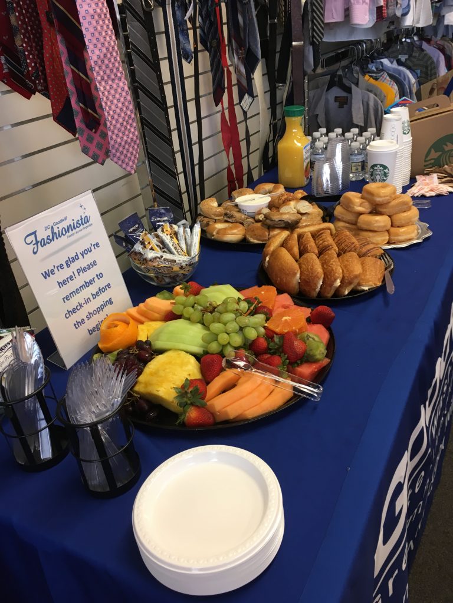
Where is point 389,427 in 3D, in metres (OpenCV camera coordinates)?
(0.34, 0.26, 0.97)

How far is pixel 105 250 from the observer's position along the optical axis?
1298 millimetres

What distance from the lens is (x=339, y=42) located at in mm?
3834

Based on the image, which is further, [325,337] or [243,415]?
[325,337]

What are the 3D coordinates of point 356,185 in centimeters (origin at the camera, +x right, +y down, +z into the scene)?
(62, -55, 222)

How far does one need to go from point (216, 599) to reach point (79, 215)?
923 mm

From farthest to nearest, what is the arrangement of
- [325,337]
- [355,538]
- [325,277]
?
[325,277] → [325,337] → [355,538]

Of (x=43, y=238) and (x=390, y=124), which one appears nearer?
(x=43, y=238)

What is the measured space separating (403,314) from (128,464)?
85 centimetres

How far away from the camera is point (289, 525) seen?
30.6 inches

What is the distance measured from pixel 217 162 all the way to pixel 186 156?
1.56 ft

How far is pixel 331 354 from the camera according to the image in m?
1.11

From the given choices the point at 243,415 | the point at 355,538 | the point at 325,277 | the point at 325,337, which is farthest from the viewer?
the point at 325,277

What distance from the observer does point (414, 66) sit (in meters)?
4.23

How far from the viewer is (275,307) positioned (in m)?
1.25

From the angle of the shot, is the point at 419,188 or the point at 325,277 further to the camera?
the point at 419,188

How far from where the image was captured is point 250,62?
221 cm

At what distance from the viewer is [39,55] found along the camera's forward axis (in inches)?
51.8

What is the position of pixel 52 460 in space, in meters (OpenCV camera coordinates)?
(-0.35, 0.32, 0.94)

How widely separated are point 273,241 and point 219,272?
0.75ft

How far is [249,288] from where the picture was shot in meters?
1.35

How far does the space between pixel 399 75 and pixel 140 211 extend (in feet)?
8.63

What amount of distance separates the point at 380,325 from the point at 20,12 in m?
1.28
